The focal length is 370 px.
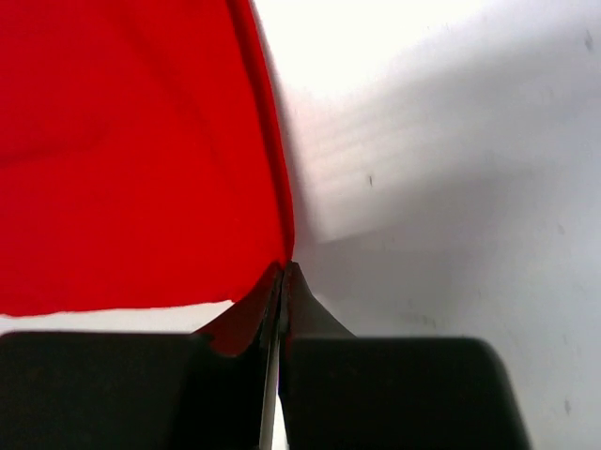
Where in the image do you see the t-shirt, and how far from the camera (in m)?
(131, 159), 0.165 m

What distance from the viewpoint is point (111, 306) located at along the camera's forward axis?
0.209 meters

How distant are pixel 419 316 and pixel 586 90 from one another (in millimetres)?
100

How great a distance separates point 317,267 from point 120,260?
10.6 centimetres

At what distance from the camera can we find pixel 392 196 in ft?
0.460

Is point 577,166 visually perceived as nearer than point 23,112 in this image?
Yes

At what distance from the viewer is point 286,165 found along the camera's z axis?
146mm

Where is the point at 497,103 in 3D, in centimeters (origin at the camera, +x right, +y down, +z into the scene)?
(6.4, -4.1, 11.8)

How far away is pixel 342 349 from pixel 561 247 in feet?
0.442

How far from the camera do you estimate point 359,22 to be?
0.118 m

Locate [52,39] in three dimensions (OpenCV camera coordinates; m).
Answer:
(-0.100, -0.077, 0.146)

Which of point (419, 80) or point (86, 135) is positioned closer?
point (419, 80)

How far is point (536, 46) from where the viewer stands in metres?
0.109

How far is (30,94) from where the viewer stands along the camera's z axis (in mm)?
158

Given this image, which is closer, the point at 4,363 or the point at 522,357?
the point at 4,363

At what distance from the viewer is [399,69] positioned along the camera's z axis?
12.1cm

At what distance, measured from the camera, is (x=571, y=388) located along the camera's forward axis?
0.511 ft

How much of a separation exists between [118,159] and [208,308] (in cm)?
8.5
